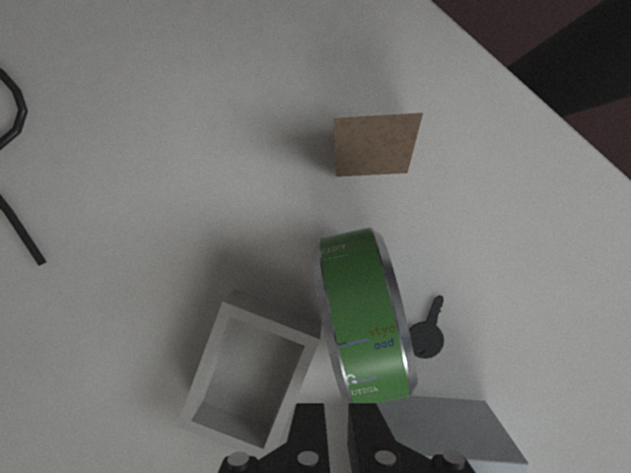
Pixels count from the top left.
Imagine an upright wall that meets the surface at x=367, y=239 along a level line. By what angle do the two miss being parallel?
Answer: 22°
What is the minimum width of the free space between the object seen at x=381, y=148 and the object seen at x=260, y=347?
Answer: 8.7 centimetres
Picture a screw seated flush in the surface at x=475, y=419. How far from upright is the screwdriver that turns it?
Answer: 90°
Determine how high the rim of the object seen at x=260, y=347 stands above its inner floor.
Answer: 2.2 centimetres
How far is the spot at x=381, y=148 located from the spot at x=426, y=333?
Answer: 11.5 centimetres
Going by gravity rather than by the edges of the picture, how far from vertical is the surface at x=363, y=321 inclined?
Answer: 78°
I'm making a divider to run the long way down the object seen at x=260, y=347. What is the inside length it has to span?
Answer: 6.7 centimetres
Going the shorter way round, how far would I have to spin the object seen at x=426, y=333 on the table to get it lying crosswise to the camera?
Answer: 87°
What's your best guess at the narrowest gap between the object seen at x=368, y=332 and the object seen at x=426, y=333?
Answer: 1.3 centimetres
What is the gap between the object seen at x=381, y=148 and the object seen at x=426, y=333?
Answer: 7.6 centimetres
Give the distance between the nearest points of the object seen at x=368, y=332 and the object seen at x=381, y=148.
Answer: 3.9 centimetres
